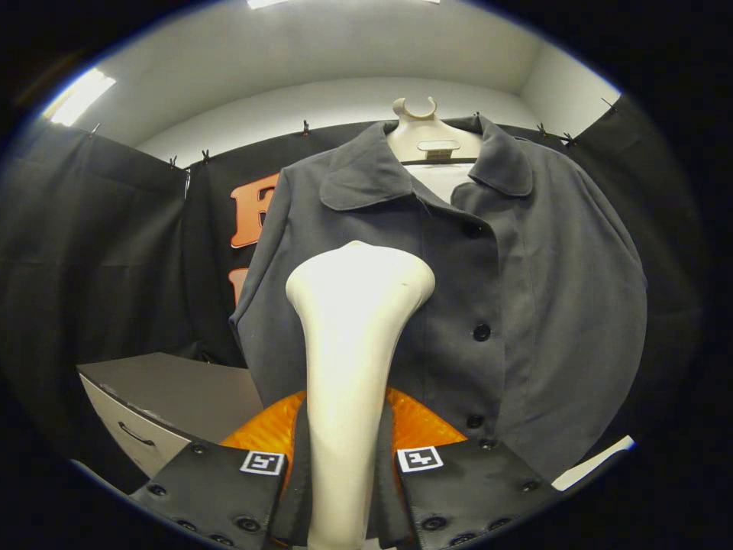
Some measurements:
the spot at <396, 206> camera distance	21.5 centimetres
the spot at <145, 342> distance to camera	63.9 centimetres
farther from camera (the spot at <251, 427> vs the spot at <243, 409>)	the spot at <243, 409>
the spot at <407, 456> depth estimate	6.2 centimetres
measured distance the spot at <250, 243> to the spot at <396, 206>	83.7 centimetres
